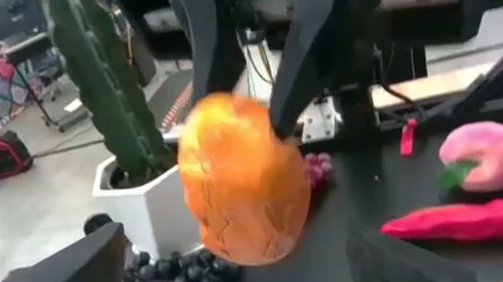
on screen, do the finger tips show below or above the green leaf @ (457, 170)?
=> Below
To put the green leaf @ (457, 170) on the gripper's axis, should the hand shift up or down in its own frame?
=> Down
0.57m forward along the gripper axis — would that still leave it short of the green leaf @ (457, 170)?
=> No
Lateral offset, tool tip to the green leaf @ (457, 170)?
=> Right 265mm
